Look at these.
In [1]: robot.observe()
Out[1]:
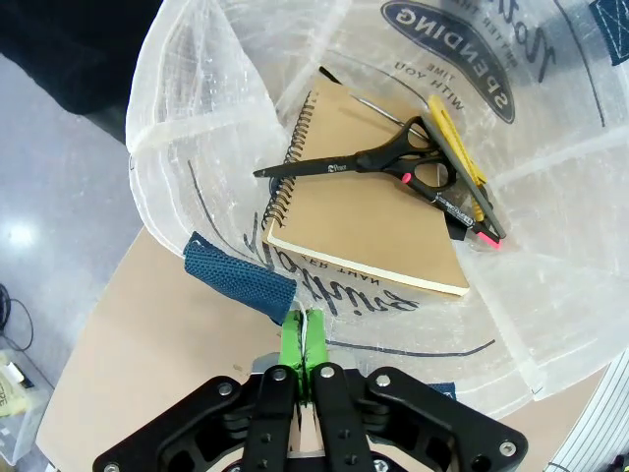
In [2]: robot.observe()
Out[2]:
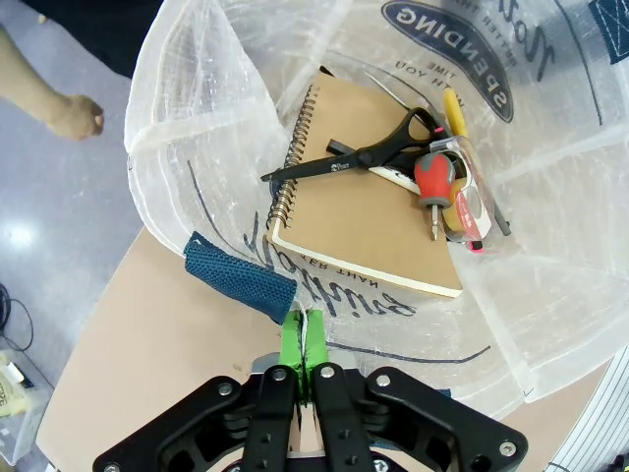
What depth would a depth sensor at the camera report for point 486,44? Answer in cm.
23
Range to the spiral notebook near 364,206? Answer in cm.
26
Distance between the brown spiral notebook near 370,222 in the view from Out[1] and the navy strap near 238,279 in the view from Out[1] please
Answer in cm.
13
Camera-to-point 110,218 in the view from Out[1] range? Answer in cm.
128
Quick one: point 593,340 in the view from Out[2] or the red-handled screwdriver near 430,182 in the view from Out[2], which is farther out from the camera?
red-handled screwdriver near 430,182 in the view from Out[2]
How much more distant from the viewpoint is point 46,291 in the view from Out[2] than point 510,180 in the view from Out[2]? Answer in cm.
96
